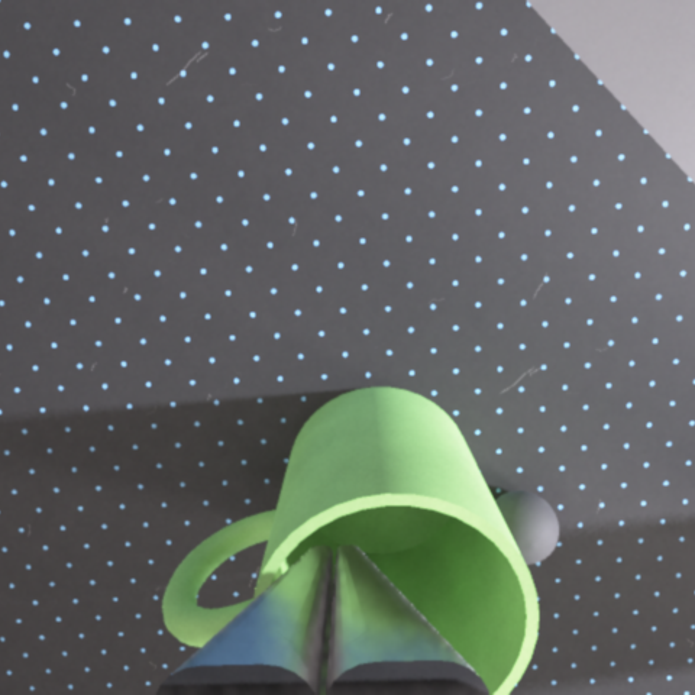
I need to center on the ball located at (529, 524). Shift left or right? The side of the gripper that the ball located at (529, 524) is on is the right.
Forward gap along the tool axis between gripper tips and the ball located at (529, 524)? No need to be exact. The axial distance from the jaws to the ball located at (529, 524) is 5cm.
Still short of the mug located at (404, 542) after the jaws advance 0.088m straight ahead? No.
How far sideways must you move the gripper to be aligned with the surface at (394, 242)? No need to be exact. In the left-right direction, the surface at (394, 242) is displaced from the claw by 2cm to the right.
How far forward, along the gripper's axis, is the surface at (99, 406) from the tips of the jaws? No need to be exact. To be level with the surface at (99, 406), the gripper must still advance 7cm.
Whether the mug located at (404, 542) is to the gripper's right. Yes.
